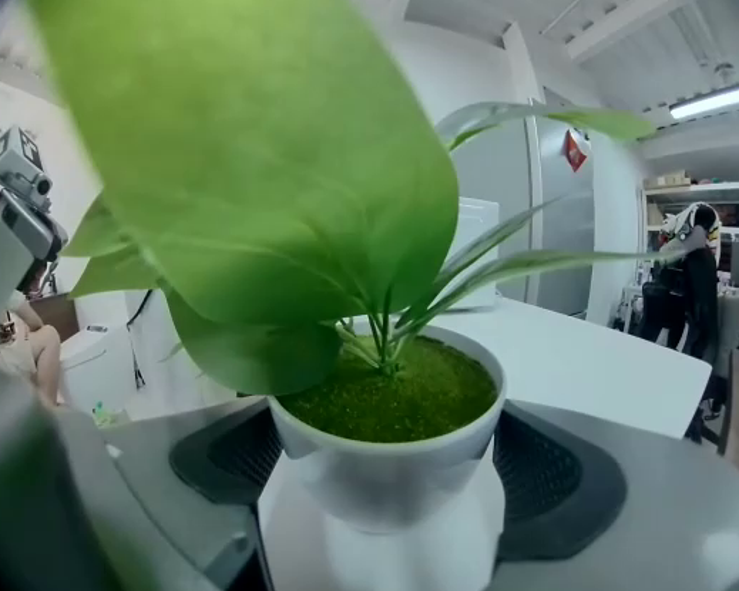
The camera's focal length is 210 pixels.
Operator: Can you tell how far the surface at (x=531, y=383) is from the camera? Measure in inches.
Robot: Approx. 7.1 in
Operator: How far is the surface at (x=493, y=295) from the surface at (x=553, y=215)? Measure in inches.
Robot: Approx. 18.8 in
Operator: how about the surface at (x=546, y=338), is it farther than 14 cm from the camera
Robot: Yes
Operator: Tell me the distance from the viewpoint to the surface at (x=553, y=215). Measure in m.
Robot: Approx. 0.590 m
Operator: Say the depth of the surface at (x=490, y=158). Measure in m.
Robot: Approx. 0.757 m
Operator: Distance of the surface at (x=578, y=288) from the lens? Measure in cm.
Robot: Approx. 70.3 cm
